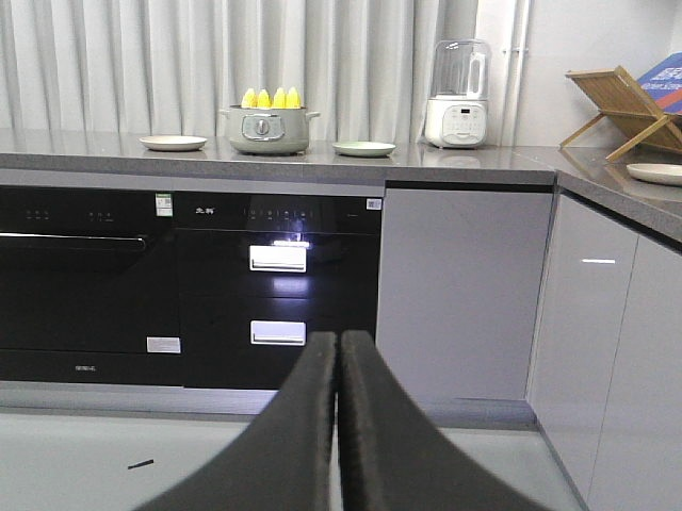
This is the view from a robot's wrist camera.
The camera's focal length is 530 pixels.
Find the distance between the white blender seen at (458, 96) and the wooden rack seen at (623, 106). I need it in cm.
51.7 cm

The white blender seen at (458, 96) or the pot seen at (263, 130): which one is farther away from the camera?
the white blender

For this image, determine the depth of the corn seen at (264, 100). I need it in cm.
165.8 cm

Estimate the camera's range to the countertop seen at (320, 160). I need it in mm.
1499 mm

